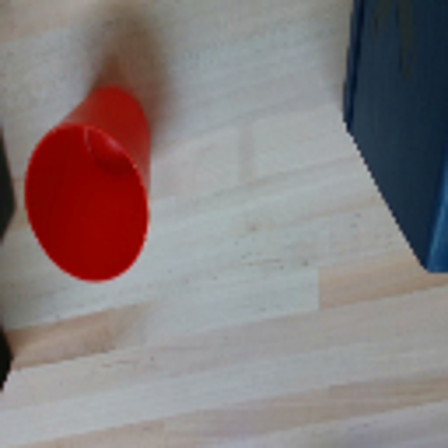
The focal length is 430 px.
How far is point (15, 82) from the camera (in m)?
0.327
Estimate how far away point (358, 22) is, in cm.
28.5
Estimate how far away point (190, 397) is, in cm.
44.6
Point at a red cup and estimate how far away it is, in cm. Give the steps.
Position in the image: (85, 194)
Edge pixels: (26, 183), (145, 183)
Size in pixels = 145 - 26 = 119 px
Actual size ≈ 8.1 cm
Depth = focal length × actual size / size in pixels = 430 × 8.1 / 119 = 29.3 cm
